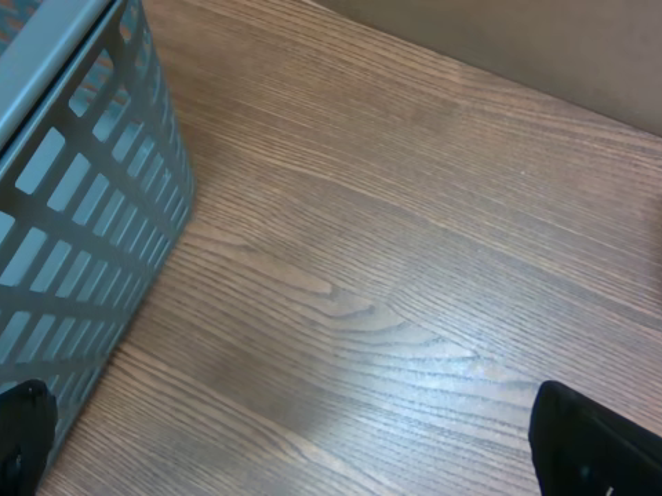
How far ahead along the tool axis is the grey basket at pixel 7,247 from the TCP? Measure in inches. About 3.0 inches.
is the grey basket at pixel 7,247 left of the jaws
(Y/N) Y.
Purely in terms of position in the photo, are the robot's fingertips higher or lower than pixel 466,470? Higher.
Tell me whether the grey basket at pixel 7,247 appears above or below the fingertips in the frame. Above.
